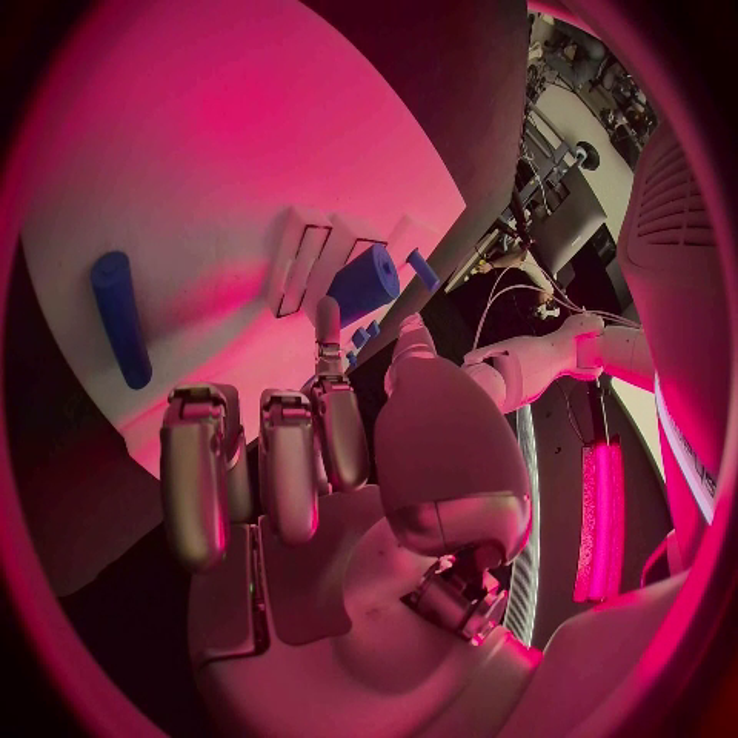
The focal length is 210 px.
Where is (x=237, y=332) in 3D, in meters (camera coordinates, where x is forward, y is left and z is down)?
(0.120, 0.082, -0.019)

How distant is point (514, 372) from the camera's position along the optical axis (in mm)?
305

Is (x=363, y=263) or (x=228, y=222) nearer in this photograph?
(x=228, y=222)

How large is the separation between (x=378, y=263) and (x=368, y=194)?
0.128ft

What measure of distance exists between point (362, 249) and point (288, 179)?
0.058m

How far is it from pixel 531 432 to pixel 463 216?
3.058 meters

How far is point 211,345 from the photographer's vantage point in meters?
0.107

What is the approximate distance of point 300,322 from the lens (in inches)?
6.88

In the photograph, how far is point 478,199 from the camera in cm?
27.1

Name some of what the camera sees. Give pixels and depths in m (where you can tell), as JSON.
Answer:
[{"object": "blue block", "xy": [368, 280], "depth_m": 0.117}, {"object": "blue cylinder", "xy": [122, 319]}]

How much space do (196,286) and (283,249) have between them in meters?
0.046

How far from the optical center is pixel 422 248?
0.243 metres

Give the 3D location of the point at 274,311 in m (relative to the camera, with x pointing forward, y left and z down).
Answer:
(0.121, 0.056, -0.029)

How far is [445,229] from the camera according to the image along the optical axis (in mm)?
264

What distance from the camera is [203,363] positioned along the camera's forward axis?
0.366 ft

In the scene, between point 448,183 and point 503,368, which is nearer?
point 448,183

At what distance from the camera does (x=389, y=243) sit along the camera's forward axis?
6.89 inches

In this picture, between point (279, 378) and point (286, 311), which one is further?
point (279, 378)
